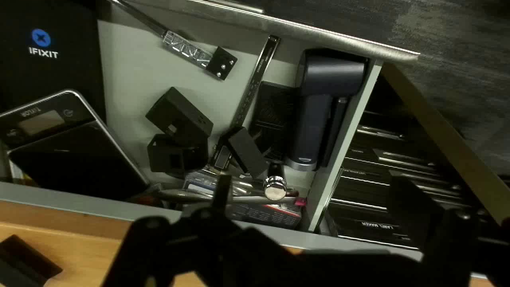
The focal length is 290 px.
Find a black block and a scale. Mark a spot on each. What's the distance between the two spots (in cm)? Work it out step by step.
Black block: at (174, 114), depth: about 39.6 cm
Scale: at (66, 152), depth: about 43.1 cm
Gap across the image: about 17.6 cm
Depth gap = 43.1 - 39.6 = 3.5 cm
Distance = sqrt(gap across the image^2 + depth gap^2) = sqrt(17.6^2 + 3.5^2) = 17.9 cm
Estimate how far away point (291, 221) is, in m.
0.50
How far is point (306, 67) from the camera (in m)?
0.36
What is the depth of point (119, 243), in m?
0.36
